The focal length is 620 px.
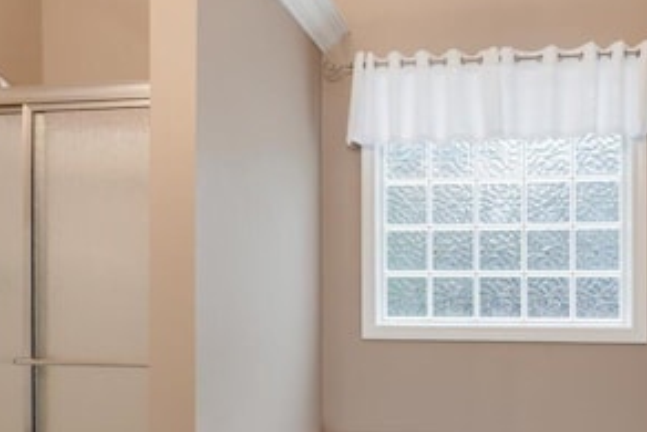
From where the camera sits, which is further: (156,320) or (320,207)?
(320,207)

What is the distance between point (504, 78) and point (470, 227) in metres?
0.60

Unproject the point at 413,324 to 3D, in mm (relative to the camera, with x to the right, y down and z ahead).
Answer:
(373, 443, 2464)

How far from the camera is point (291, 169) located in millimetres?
2245

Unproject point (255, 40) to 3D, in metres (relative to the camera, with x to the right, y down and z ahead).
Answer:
(-0.18, -0.52, 1.97)

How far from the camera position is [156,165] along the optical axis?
63.7 inches

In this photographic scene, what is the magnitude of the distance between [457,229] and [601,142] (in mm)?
671

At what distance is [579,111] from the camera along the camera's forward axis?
224cm

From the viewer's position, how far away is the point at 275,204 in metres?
2.10

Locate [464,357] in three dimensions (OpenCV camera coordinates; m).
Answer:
(0.57, 0.57, 2.39)

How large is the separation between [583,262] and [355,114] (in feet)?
3.55

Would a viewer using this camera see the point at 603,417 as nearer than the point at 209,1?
No

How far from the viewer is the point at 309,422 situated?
2367mm

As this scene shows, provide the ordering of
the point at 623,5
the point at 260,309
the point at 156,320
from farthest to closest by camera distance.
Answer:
the point at 623,5
the point at 260,309
the point at 156,320

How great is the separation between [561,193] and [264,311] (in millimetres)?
1273

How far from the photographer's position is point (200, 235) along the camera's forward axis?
160cm

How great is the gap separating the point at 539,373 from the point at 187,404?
4.60 feet

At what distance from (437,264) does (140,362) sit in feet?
3.86

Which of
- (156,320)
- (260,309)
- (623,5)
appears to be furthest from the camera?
(623,5)

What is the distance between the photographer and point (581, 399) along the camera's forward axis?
2.24 m

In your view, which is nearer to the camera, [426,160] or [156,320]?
[156,320]

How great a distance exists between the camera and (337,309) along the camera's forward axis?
2.54 metres

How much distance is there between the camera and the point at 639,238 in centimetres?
224
